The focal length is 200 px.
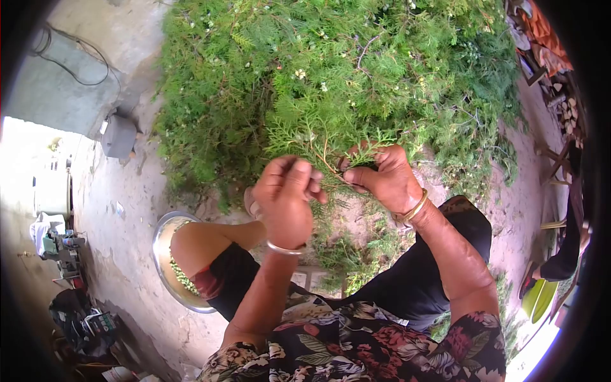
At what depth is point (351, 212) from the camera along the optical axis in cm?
69.4

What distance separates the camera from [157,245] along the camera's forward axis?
74.4 centimetres

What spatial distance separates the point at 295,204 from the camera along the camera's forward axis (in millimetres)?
229

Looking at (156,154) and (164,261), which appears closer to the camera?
(164,261)

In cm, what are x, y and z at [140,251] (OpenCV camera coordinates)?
(-104.6, 45.4, 94.1)

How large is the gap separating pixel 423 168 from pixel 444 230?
0.548 metres

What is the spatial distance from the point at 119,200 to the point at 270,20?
5.242 feet

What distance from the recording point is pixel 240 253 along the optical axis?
1.406 ft

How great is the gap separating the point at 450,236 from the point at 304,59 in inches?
21.87

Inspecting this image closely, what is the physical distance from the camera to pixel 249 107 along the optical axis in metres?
0.612

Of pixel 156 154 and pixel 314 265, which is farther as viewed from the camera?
pixel 156 154

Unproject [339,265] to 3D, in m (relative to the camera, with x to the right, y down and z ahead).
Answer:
(0.156, 0.304, 0.668)

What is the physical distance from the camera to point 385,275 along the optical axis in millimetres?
390

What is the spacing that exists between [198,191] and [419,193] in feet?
2.986

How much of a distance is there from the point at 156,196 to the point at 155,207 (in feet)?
0.218

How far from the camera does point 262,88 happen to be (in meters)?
0.555

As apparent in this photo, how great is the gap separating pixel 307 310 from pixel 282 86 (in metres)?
0.565

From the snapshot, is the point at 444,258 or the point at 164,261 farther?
the point at 164,261

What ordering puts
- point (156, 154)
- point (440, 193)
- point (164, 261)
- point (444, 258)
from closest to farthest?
point (444, 258) < point (440, 193) < point (164, 261) < point (156, 154)

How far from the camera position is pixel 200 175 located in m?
0.723

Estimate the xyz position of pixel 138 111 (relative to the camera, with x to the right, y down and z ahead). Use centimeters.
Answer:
(-119.8, -54.4, 104.1)

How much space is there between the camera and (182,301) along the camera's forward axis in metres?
0.660

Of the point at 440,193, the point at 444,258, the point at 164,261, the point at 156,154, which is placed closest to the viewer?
the point at 444,258
